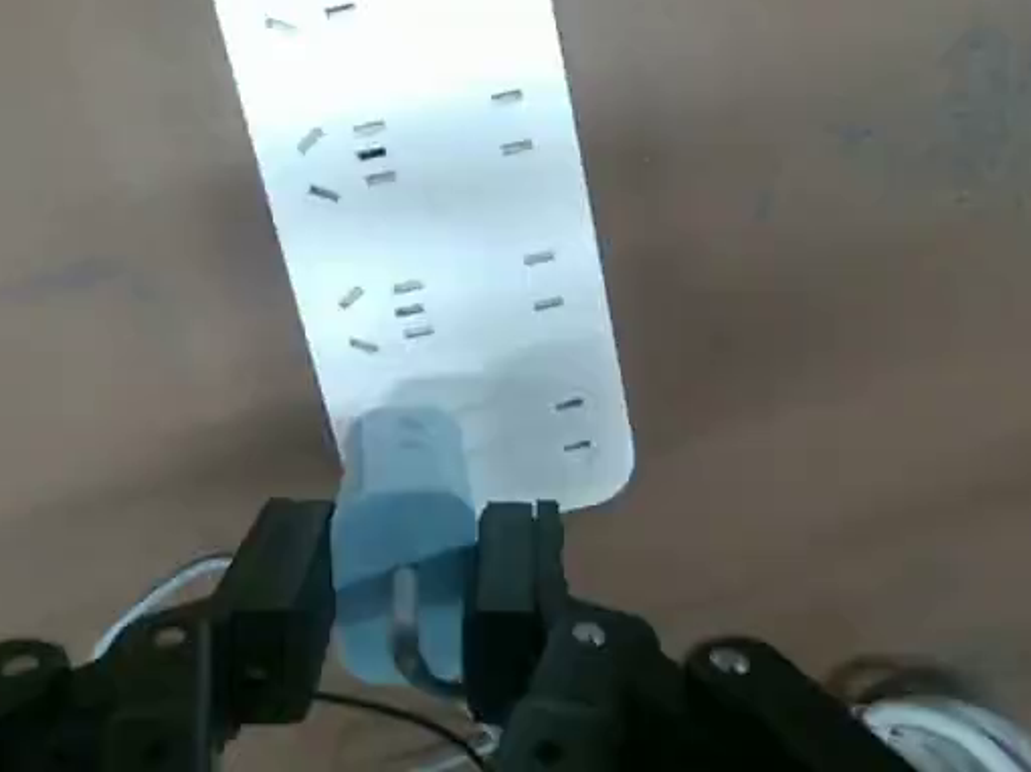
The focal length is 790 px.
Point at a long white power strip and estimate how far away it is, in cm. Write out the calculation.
Position in the image: (413, 126)
Edge pixels: (261, 176), (573, 116)
Apparent size = √((573 − 261)² + (176 − 116)²) = 318 px
True size ≈ 8.1 cm
Depth = focal length × true size / apparent size = 790 × 8.1 / 318 = 20.1 cm
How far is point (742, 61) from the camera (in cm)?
21.6
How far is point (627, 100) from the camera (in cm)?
21.8
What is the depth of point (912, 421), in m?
0.24
